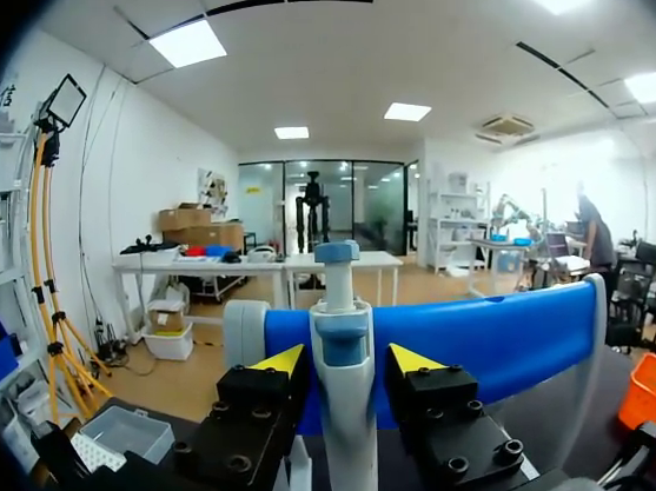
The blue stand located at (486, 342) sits 114 millimeters from the camera.
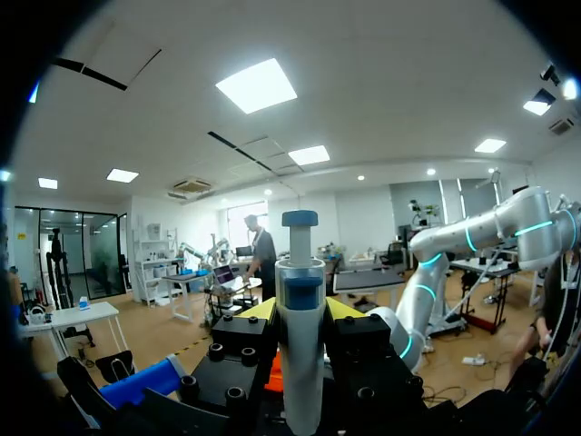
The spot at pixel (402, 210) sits 4807 millimeters from the camera.
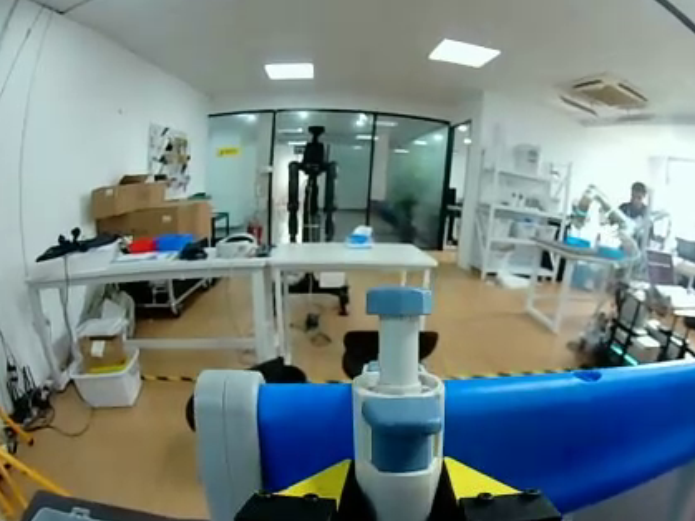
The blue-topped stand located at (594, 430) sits 95 millimeters from the camera.
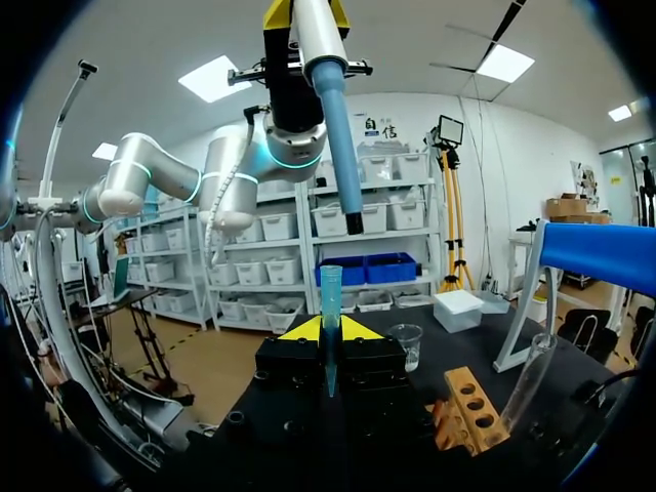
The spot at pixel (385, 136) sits 2205 millimeters from the camera.
